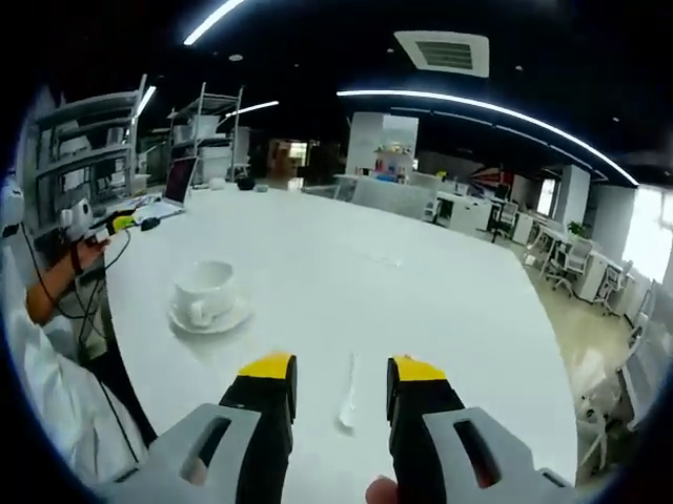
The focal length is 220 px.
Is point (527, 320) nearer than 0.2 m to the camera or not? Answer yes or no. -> No.
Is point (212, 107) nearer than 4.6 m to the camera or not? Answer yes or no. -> Yes.
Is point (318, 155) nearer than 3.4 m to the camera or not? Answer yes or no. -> No.
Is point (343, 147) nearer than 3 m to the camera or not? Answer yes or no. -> No.
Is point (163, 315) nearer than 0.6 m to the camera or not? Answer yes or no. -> Yes.
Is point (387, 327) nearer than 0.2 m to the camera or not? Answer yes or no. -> No.
